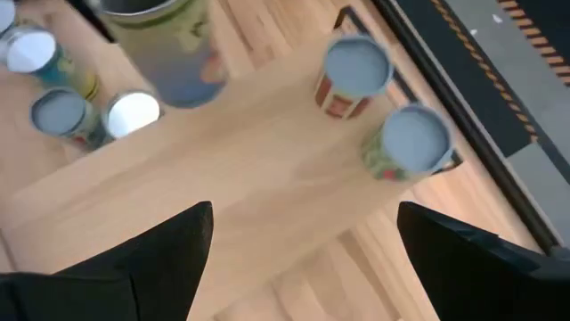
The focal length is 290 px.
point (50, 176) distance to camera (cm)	28
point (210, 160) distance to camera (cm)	29
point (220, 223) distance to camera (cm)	28
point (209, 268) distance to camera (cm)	27
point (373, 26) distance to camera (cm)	52
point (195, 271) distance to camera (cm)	9
